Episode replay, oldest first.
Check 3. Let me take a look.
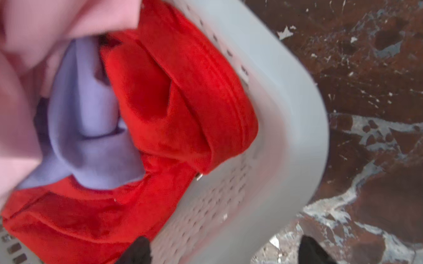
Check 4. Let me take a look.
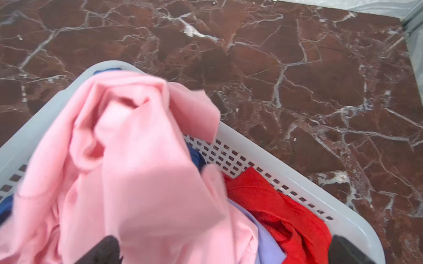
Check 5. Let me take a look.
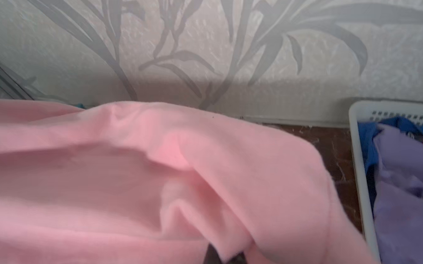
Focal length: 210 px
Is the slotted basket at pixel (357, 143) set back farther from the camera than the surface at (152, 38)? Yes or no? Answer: No
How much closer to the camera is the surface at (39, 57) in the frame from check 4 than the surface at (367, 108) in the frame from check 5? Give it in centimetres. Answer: 6.5
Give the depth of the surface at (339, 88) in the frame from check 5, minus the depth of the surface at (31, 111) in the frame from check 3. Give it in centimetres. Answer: 35.7
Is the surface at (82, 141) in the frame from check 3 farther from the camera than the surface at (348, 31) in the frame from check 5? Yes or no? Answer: No
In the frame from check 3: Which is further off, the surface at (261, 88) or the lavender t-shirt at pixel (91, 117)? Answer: lavender t-shirt at pixel (91, 117)
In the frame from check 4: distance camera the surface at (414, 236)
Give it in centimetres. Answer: 29.9
